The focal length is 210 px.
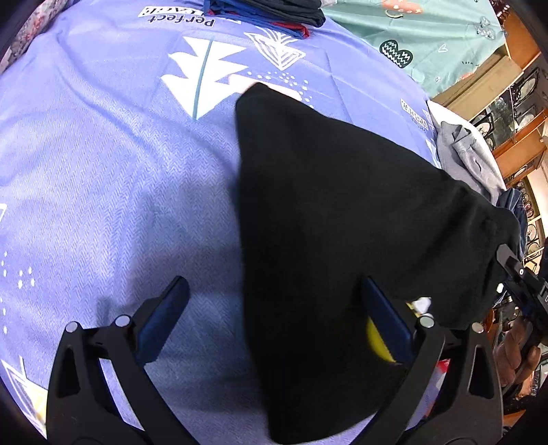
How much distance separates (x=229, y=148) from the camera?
6.72 inches

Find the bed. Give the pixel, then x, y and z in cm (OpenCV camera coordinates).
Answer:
(228, 42), at (-6.1, -23.9, 20.8)

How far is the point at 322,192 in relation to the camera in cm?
13.9

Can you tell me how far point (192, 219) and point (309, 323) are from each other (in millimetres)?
103

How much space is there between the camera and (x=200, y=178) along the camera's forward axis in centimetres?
15.1

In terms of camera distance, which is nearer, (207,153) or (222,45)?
(207,153)

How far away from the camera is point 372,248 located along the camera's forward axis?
12.9 cm

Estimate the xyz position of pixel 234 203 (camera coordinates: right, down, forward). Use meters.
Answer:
(-0.030, -0.011, 0.158)

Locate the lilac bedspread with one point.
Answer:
(102, 164)

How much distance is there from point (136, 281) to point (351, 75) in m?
0.43

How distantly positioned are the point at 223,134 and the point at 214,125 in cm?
1.4

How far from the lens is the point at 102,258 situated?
10.3 centimetres

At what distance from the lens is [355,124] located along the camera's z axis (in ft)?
0.81

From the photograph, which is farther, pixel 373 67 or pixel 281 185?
pixel 373 67

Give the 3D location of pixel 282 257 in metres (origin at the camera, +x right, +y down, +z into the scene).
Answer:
(0.005, 0.023, 0.124)

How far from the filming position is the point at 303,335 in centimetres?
10.8

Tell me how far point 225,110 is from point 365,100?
256 mm

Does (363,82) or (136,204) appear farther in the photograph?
(363,82)

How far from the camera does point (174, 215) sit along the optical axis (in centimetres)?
13.7

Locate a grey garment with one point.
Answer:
(469, 150)
